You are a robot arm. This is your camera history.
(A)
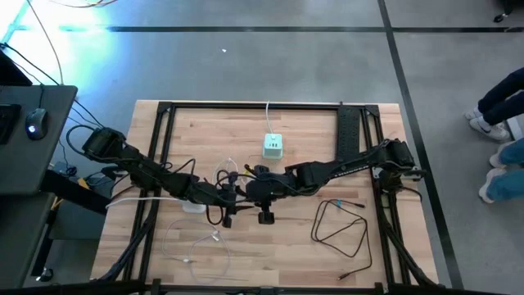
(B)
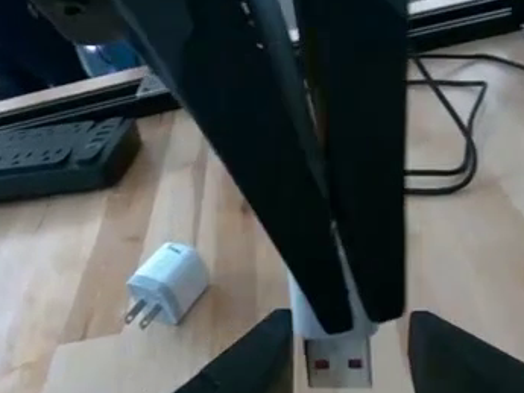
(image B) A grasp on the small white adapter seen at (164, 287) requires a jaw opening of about 41 mm.
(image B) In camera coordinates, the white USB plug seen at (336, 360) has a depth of 83 mm.
